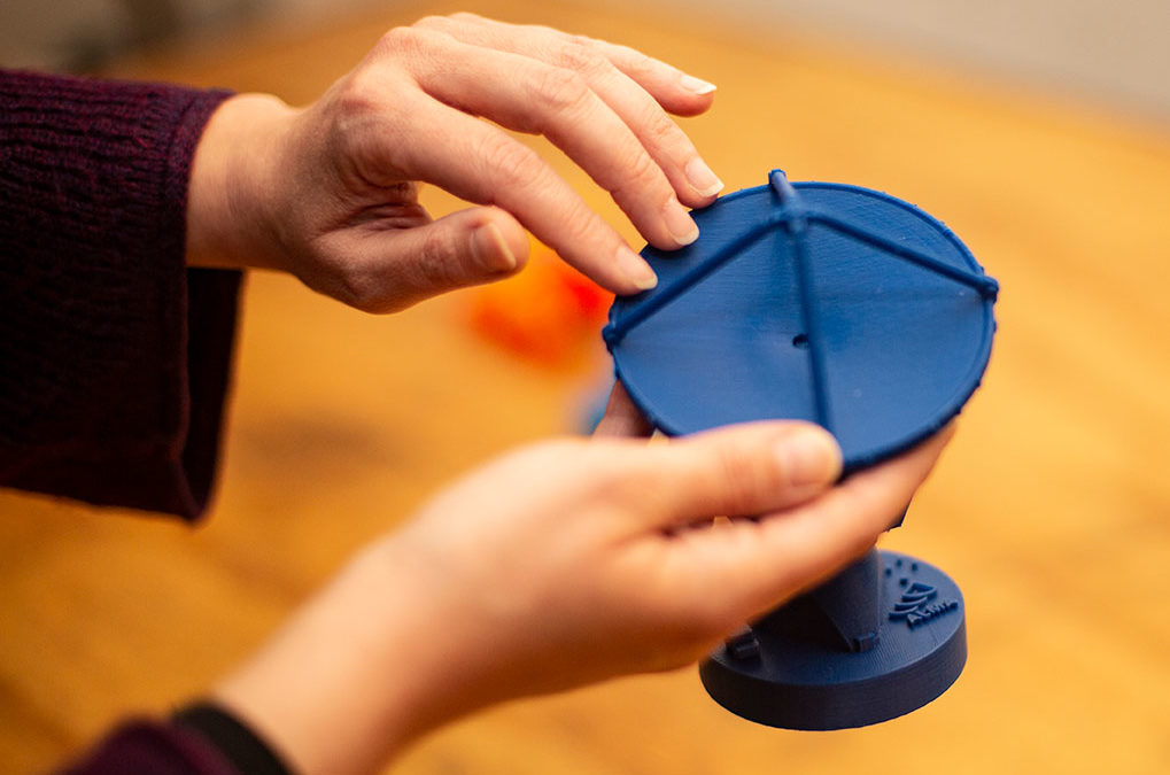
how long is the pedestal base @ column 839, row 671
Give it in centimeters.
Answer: Somewhere around 7.3cm.
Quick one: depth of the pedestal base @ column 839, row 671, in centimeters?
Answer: Somewhere near 49.9cm.
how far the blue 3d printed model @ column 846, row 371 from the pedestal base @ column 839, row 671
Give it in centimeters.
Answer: Around 8.3cm, point to point.
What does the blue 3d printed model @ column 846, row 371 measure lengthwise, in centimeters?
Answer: Roughly 15.5cm at its longest.
